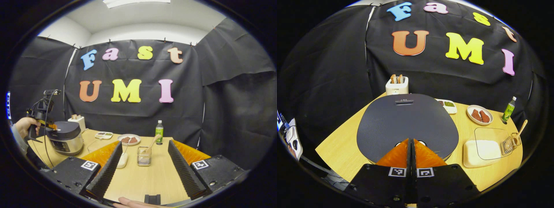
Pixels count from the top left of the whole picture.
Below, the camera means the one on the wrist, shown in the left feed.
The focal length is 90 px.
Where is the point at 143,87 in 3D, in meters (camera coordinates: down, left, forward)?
(-0.220, -0.055, 1.080)

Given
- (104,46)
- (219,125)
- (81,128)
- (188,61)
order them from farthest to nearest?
1. (104,46)
2. (188,61)
3. (81,128)
4. (219,125)

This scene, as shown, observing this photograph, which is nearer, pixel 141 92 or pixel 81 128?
pixel 81 128

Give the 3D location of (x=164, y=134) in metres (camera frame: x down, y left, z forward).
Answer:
(0.398, -0.296, 1.003)

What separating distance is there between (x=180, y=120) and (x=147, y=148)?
68.6cm

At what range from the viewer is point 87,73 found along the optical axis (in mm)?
1101

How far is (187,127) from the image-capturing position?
94.0 cm

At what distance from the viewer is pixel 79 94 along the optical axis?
1.084m

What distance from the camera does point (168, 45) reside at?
106.3 centimetres

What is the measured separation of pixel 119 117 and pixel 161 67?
85.7 cm

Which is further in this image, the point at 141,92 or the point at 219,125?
the point at 141,92

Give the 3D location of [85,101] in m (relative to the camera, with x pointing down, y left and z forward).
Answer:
(-0.044, 0.702, 1.082)

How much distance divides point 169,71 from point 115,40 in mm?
1032

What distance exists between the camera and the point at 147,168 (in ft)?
1.258

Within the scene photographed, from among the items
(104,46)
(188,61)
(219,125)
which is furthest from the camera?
(104,46)

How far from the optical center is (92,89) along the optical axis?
1091mm

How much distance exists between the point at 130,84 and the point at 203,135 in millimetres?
1125

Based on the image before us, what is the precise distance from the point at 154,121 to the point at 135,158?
60.6 cm

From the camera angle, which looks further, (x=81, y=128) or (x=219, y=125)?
(x=81, y=128)

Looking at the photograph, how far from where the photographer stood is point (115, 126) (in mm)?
1064

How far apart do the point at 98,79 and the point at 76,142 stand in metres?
0.937

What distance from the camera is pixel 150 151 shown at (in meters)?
0.434

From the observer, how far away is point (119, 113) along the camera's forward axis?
107.2cm
